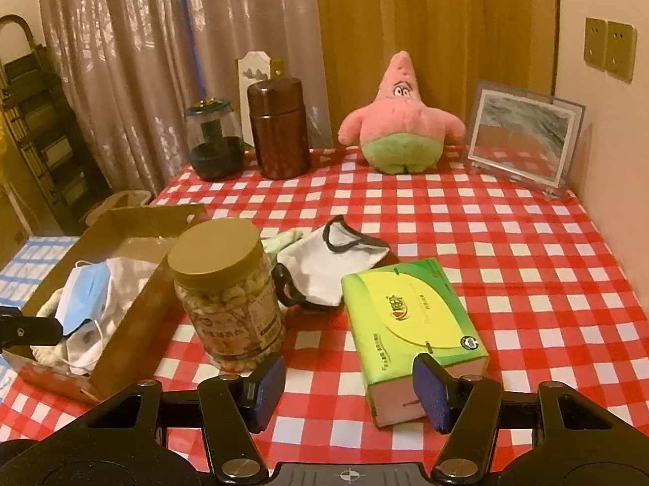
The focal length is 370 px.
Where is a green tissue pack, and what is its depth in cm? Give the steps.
Pixel: (409, 321)
Edge pixels: (358, 353), (473, 325)
Size in pixels = √((473 − 358)² + (353 − 325)²) = 118 px
Real size ≈ 9.9 cm
Distance from the camera = focal length × real size ÷ size in pixels = 370 × 9.9 ÷ 118 = 31.0 cm
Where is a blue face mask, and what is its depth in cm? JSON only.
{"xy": [84, 294], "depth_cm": 40.1}
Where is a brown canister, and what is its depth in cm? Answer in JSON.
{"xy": [277, 128], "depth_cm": 67.5}
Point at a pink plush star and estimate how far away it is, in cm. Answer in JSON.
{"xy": [402, 121], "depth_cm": 63.1}
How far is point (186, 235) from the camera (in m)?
0.35
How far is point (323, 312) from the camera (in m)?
0.44
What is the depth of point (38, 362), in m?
0.31
